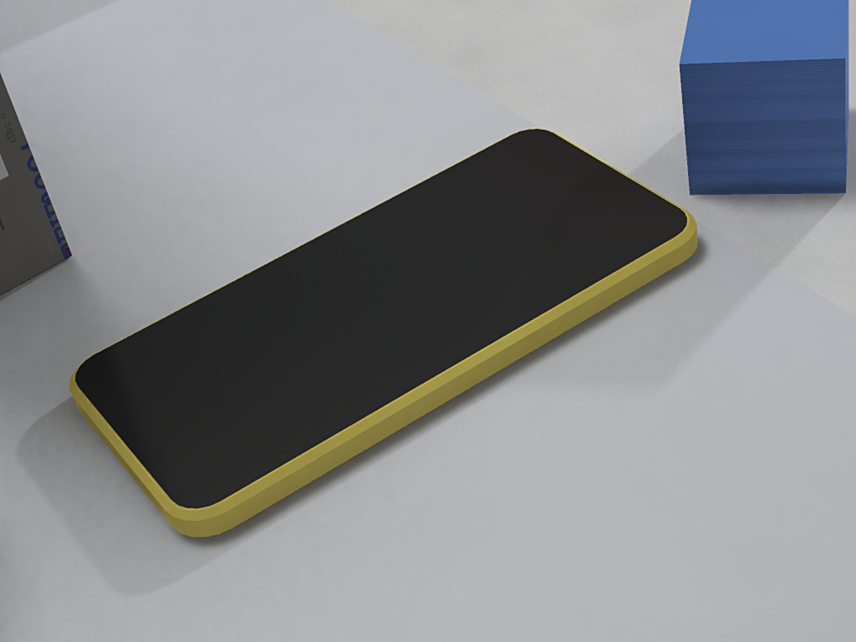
A string stretched from the cube at (766,96) to the phone at (373,326) would measure eleven centimetres.
The range from the camera to the cube at (766,96) is thirty-seven centimetres.
The depth at the phone at (373,326) is thirty-six centimetres.
The range from the camera to the spot at pixel (131,450) is thirty-four centimetres.
The spot at pixel (11,206) is at a depth of forty centimetres.
From the lens, the spot at pixel (270,377) is about thirty-five centimetres away.
The camera sees the spot at pixel (560,299) at a depth of thirty-six centimetres.
When the spot at pixel (524,138) and the spot at pixel (339,37) are compared by camera distance, the farther is the spot at pixel (339,37).
